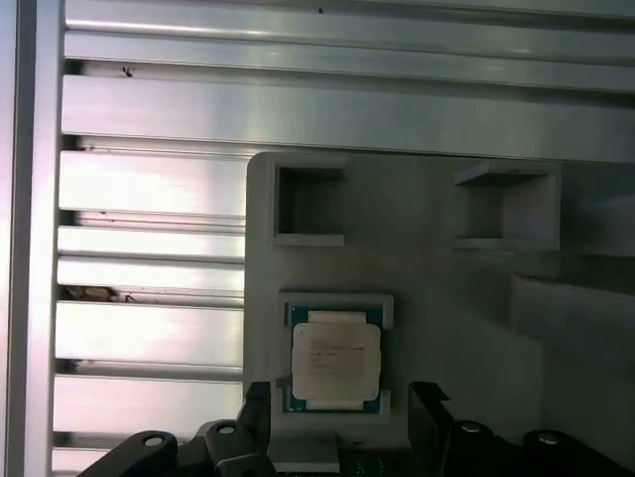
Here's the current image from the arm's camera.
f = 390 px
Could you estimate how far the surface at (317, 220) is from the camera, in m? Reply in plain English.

Approximately 0.203 m.

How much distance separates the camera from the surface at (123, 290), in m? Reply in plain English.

Close to 0.211 m.

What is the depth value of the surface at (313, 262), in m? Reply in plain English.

Looks like 0.204 m.

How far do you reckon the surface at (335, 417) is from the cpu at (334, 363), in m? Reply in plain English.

Just about 0.029 m.

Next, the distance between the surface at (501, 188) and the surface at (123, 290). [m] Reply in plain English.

0.207 m or so.

